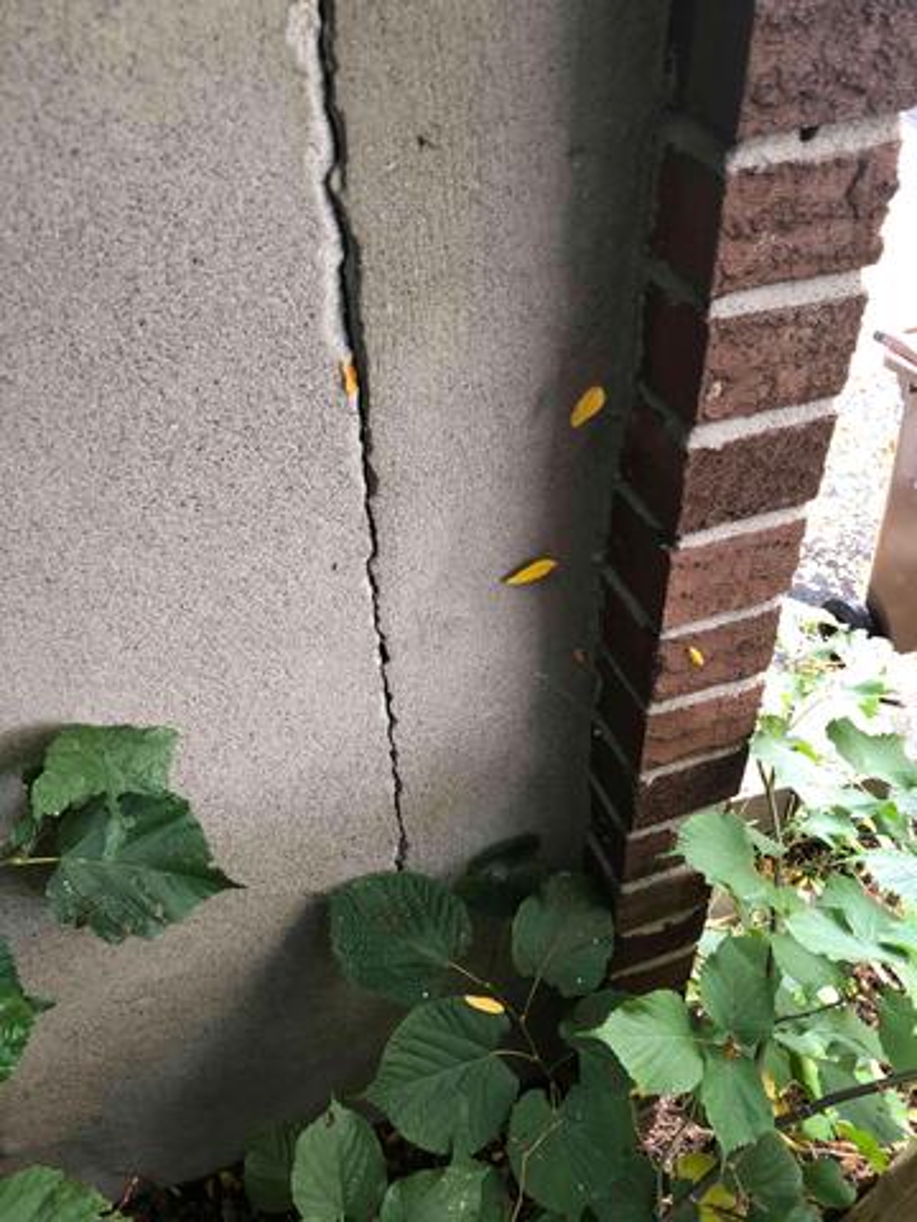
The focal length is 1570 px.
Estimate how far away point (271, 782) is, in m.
1.018
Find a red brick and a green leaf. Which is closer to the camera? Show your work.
Red brick: pixel (773, 217), depth ≈ 78.6 cm
Green leaf: pixel (133, 869), depth ≈ 95.3 cm
Depths: 78.6 < 95.3
Closer: red brick
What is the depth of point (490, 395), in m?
0.877
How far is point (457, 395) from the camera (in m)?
0.870
